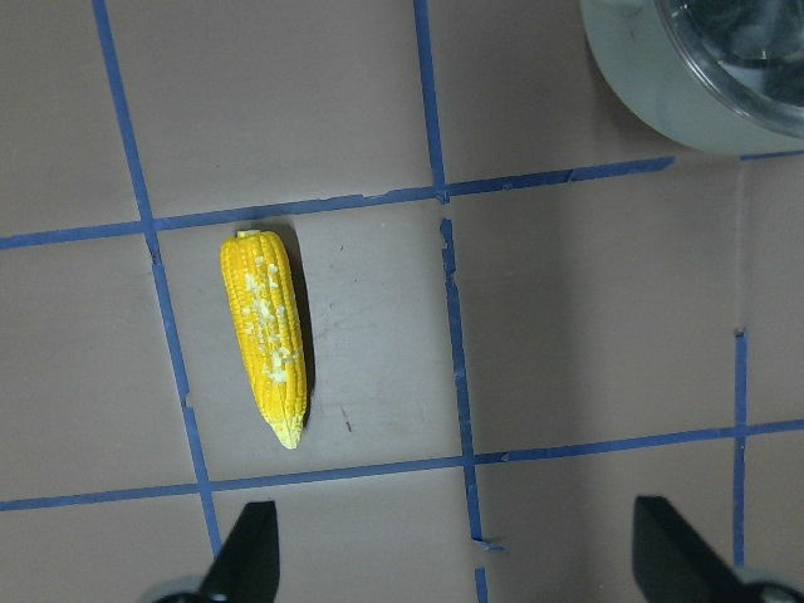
The approach-axis offset between the TCP and the corn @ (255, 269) is 10.9 inches.
Relative to the gripper, the corn is on the left.
For the arm to point straight at the corn, its up/down shift in the gripper's own frame is 2.0 inches up.
